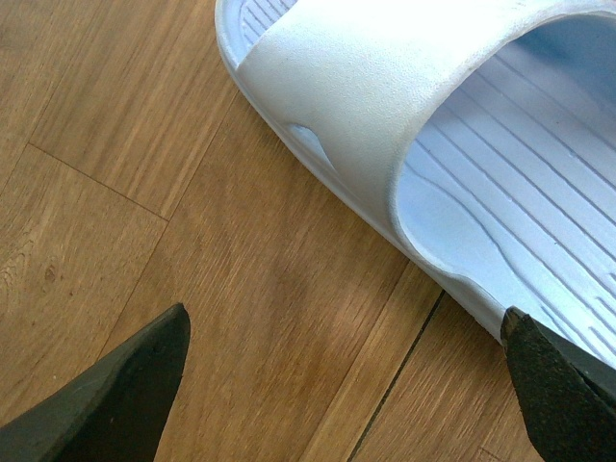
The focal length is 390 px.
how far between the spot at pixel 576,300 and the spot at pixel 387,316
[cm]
6.2 cm
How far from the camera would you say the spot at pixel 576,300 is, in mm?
121 mm
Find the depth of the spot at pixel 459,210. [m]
0.135 m
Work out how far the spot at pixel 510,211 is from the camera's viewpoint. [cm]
13.1 cm
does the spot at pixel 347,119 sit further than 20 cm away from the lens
No
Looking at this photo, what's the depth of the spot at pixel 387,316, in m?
0.149 m
